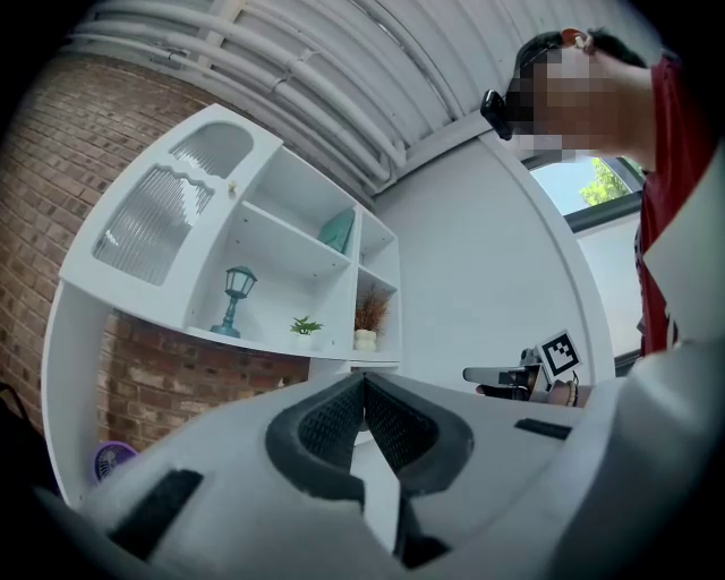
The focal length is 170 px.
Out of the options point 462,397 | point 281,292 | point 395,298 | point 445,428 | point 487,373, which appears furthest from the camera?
point 395,298

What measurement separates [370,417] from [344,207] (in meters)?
0.788

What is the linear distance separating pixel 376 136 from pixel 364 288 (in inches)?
39.31

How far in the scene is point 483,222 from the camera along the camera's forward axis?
79.0 centimetres

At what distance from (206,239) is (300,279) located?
440 mm

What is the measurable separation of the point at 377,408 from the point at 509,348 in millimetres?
768

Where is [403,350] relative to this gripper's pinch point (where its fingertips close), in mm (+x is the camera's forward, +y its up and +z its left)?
(768, -281, -218)

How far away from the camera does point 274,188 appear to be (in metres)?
0.626

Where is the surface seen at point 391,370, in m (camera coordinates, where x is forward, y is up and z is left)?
(0.652, -0.336, -0.120)

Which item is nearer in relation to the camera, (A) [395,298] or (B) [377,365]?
(B) [377,365]

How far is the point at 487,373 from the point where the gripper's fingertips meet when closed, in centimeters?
24.1

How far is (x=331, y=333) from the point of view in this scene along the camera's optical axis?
55.3 centimetres

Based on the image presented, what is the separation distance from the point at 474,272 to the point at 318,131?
1297 millimetres

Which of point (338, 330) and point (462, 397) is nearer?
point (462, 397)

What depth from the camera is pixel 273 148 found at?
0.430 meters

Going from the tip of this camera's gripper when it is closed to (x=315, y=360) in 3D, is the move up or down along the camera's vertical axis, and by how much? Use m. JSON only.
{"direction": "down", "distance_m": 0.213}

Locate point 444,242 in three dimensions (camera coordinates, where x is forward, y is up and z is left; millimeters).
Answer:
(928, 270, -485)

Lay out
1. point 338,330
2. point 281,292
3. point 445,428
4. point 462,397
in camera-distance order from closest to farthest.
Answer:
point 445,428
point 462,397
point 338,330
point 281,292

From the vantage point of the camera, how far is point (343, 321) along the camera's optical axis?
1.744ft

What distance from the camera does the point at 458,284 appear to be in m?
0.797

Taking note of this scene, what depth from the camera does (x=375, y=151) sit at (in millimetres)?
1337

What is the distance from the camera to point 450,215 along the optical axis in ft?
3.128

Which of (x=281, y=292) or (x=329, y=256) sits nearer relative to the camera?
(x=329, y=256)

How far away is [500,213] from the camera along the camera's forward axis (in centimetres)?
72.8

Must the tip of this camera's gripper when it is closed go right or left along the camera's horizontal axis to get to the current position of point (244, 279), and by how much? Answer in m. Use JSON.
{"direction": "left", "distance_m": 0.302}

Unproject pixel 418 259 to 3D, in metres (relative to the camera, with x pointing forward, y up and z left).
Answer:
(1.018, 0.179, -0.349)

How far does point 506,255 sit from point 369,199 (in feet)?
4.126
